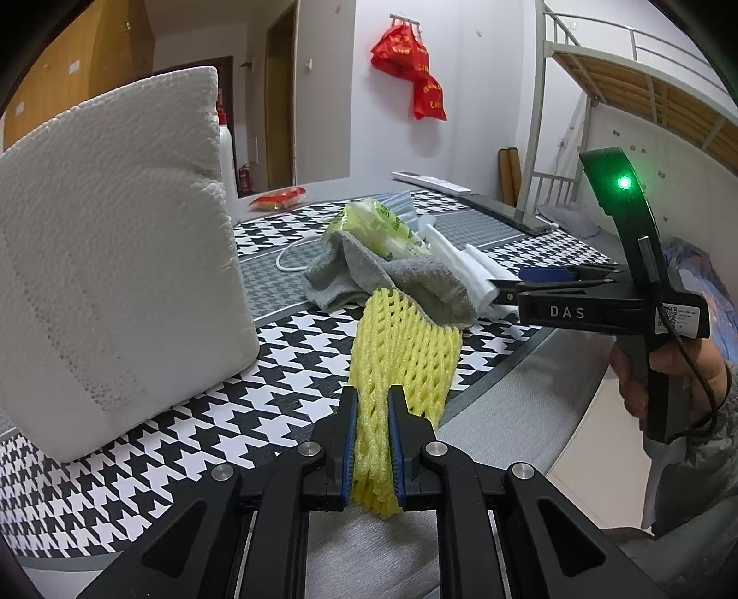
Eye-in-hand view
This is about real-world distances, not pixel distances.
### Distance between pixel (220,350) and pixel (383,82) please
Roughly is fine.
61 in

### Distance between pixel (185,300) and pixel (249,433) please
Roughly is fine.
3 in

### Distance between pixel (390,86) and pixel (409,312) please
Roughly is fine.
61 in

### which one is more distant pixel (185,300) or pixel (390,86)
pixel (390,86)

